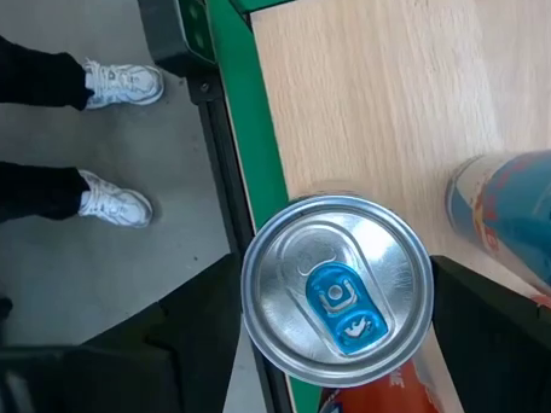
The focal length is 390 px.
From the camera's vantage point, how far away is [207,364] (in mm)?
76

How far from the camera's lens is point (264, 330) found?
88 mm

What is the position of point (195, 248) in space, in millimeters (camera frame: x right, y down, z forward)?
(-234, 122, 1159)

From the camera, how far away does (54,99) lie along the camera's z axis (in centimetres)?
103.5

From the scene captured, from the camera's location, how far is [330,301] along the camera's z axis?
8.5 centimetres

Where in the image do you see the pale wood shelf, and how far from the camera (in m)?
[453, 94], 0.212 m

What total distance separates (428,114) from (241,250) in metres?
0.152

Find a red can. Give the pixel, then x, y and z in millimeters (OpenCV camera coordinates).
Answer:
(338, 292), at (14, 19, 86)

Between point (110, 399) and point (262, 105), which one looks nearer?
point (110, 399)

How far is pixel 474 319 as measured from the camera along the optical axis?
7.8 centimetres

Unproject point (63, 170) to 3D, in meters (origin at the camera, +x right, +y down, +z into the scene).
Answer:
(-0.583, -0.098, 1.103)

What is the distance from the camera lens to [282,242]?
0.289 ft

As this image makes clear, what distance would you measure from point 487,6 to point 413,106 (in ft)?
0.214

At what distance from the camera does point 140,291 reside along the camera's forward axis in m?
1.199

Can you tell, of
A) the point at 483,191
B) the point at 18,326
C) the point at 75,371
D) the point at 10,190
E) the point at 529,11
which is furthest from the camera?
the point at 18,326

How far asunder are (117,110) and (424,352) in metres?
1.168

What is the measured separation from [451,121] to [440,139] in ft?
0.038

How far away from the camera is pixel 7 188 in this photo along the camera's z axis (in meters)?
0.900

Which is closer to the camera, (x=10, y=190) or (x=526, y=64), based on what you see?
(x=526, y=64)
